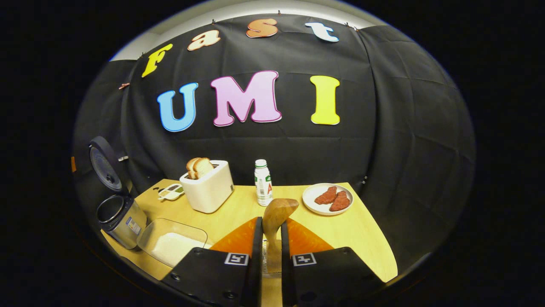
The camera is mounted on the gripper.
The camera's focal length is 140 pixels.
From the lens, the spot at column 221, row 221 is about 0.420 metres away.
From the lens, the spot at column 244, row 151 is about 0.696 metres away.
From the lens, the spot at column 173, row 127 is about 0.635 metres away.
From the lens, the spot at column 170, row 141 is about 0.663 metres away.
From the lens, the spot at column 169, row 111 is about 0.595 metres away.
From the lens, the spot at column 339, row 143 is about 0.682 metres away.
